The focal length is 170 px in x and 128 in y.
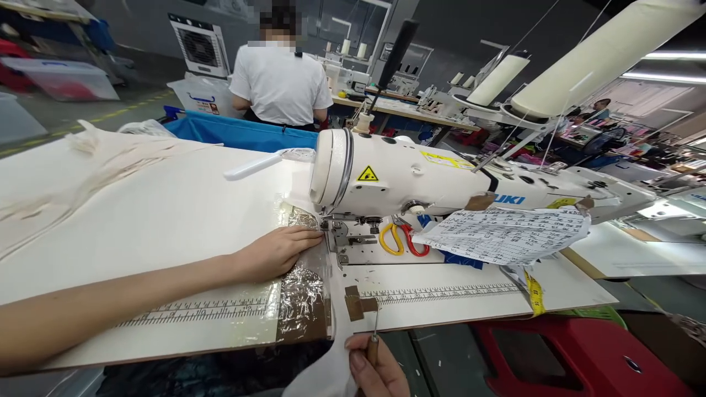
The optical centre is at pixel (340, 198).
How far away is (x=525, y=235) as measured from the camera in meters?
0.263

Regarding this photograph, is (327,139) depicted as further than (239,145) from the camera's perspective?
No

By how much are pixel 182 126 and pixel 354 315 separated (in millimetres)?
956

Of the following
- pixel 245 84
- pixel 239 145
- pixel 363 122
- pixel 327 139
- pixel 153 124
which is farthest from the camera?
pixel 245 84

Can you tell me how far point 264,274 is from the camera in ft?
0.749

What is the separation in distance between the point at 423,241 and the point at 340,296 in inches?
7.13

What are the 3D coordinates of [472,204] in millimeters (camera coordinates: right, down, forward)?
(155, 9, 206)

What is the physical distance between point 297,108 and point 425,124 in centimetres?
144.1

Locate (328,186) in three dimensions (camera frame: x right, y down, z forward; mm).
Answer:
(-12, -16, 166)

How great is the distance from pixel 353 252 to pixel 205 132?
823 millimetres

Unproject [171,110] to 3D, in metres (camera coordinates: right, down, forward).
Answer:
(-0.620, -0.424, 0.635)

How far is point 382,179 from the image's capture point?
170mm

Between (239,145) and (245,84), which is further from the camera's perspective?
(245,84)

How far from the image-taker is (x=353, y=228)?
1.223ft

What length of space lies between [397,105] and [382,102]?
20.4 cm

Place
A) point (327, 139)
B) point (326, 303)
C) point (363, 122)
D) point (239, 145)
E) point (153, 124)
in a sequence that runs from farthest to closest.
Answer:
point (239, 145), point (153, 124), point (326, 303), point (363, 122), point (327, 139)

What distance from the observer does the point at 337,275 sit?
0.924 ft

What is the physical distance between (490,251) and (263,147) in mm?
804

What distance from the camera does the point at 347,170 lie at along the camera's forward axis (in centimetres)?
16.0

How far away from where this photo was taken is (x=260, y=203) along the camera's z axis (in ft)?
1.192

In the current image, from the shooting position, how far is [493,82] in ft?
1.232

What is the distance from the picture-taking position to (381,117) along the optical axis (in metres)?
1.612
